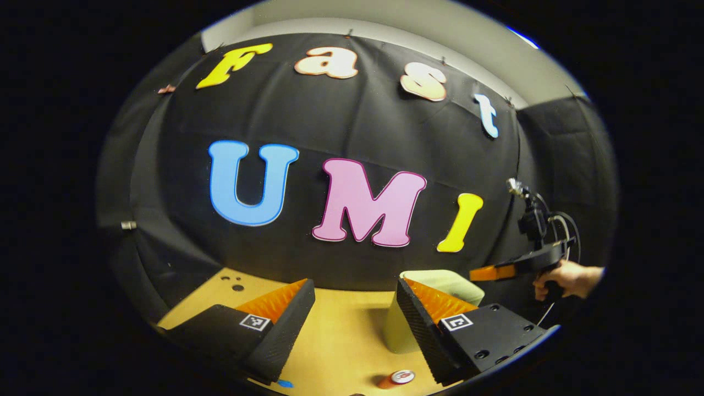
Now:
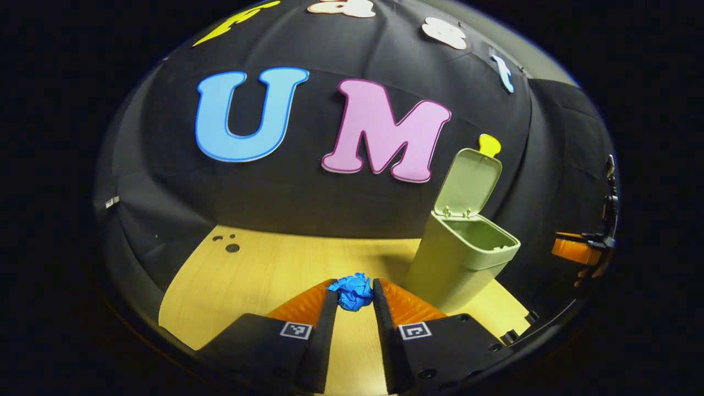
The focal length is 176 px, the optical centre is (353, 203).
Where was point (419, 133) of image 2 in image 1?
[395, 205]
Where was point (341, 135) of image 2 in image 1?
[327, 210]
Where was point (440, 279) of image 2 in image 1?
[403, 329]
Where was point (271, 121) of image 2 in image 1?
[271, 196]
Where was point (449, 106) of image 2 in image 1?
[425, 174]
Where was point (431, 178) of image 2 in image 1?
[410, 242]
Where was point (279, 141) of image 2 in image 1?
[278, 213]
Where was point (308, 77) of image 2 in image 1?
[298, 156]
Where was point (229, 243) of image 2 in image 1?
[234, 284]
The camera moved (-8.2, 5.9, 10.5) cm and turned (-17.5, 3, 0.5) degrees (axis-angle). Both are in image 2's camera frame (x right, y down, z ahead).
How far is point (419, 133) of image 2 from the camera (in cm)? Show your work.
Match in image 1: (395, 205)
Lens distortion: too large to triangulate
Depth ≈ 45.5 cm
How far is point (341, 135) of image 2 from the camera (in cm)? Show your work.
Match in image 1: (327, 210)
Lens distortion: too large to triangulate
Depth ≈ 42.9 cm
